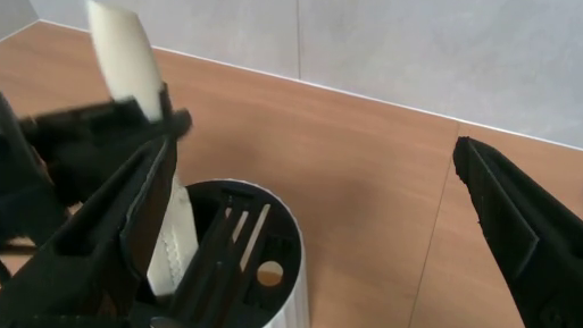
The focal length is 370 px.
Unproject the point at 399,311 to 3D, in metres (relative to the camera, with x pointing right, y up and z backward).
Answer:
(0.125, -0.172, -0.433)

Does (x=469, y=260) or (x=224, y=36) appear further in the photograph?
(x=224, y=36)

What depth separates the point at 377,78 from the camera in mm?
643

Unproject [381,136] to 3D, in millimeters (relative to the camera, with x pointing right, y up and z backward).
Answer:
(150, 46, -619)

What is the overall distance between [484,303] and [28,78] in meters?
0.97

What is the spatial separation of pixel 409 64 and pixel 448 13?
0.330 ft

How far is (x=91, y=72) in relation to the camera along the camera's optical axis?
821mm

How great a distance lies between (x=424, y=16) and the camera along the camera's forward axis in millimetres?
528

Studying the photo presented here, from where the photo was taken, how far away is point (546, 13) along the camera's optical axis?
1.500 ft

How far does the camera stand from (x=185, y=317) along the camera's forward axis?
0.797 feet

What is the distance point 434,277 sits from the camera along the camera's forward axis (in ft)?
1.49

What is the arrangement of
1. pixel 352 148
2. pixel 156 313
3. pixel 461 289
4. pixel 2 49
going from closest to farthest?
pixel 156 313 < pixel 461 289 < pixel 352 148 < pixel 2 49

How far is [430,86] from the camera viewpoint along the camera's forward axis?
1.989 ft

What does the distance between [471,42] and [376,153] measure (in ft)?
0.69

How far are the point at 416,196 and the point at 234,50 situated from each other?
46.5 centimetres

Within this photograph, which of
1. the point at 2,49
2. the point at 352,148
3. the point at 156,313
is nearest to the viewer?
the point at 156,313

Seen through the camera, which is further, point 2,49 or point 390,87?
point 2,49

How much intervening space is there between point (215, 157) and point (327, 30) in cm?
28.6

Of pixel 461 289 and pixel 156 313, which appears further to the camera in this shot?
pixel 461 289

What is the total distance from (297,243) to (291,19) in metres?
0.48

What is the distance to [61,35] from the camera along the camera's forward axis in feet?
3.04

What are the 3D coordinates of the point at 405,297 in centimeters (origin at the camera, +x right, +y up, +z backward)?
(13.5, -15.9, -44.2)

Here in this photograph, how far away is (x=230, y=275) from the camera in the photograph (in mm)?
261
